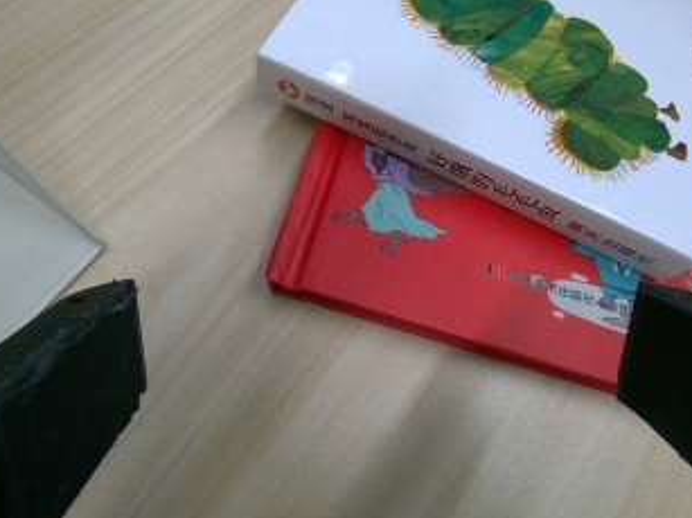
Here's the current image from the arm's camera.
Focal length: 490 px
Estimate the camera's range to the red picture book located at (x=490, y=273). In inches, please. In camera coordinates, the red picture book located at (x=490, y=273) has a depth of 5.3 inches.
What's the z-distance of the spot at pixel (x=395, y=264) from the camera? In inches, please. Seen from the camera, the spot at pixel (x=395, y=264) lies at a depth of 5.2 inches.
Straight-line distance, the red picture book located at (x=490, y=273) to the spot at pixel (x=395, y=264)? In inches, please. The spot at pixel (x=395, y=264) lies at a distance from the red picture book located at (x=490, y=273) of about 1.0 inches.
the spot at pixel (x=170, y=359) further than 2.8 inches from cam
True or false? true
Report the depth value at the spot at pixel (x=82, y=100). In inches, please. The range from the camera to the spot at pixel (x=82, y=100) is 5.9 inches.
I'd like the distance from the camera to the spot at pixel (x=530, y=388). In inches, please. The distance between the lens and the spot at pixel (x=530, y=388) is 5.3 inches.
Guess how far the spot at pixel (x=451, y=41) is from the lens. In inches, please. From the lens, the spot at pixel (x=451, y=41) is about 5.6 inches away.
